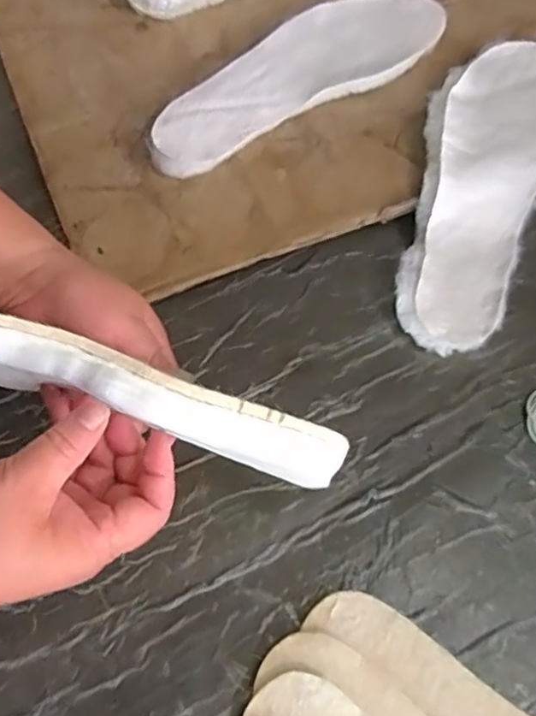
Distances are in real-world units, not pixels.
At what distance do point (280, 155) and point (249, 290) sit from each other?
120 millimetres

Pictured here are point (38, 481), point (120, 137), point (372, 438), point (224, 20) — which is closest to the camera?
point (38, 481)

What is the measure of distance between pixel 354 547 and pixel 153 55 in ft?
1.492

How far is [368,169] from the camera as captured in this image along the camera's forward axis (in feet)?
1.720

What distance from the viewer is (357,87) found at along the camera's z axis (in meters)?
0.545

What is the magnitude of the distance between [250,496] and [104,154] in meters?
0.306

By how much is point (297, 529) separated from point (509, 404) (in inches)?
6.82

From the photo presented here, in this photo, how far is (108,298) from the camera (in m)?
0.365

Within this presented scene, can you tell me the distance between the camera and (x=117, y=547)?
287 millimetres

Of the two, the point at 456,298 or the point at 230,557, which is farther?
the point at 456,298

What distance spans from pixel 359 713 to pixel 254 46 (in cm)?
51.8

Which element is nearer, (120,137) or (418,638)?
(418,638)

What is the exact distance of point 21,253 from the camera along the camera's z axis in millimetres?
363

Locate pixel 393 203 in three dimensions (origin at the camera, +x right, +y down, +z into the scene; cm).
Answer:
(9.7, -12.0, 51.3)

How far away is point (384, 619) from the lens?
0.371 meters

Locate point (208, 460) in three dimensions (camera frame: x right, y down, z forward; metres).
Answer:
(-0.040, 0.068, 0.420)

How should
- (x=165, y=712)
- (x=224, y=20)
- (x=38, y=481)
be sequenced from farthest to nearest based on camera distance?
(x=224, y=20) > (x=165, y=712) > (x=38, y=481)

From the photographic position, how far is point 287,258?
505 millimetres

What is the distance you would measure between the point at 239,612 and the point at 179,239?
0.272m

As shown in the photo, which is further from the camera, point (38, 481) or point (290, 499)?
point (290, 499)

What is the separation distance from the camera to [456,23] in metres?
0.611

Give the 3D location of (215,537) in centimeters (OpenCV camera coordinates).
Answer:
(-3.3, 11.4, 40.0)

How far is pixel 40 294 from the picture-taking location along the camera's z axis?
0.360 m
